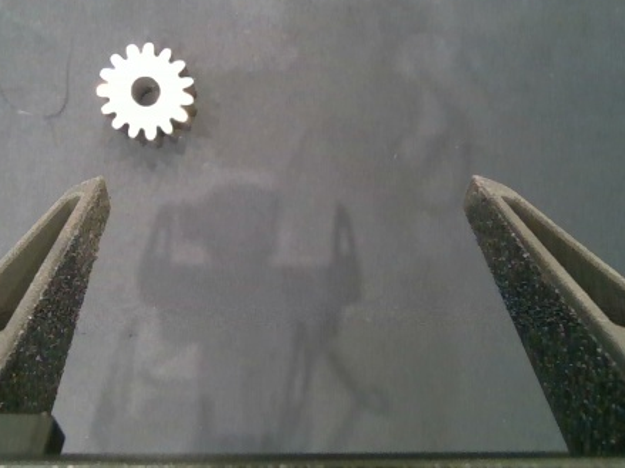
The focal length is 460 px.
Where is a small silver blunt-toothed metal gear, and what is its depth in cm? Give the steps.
Position in the image: (144, 77)
Endpoints: (97, 91), (191, 91)
Size in pixels = 191 - 97 = 94 px
True size ≈ 4.8 cm
Distance = focal length * true size / size in pixels = 460 * 4.8 / 94 = 23.5 cm
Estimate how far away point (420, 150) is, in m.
0.277
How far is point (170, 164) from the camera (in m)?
0.272
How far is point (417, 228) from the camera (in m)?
0.280
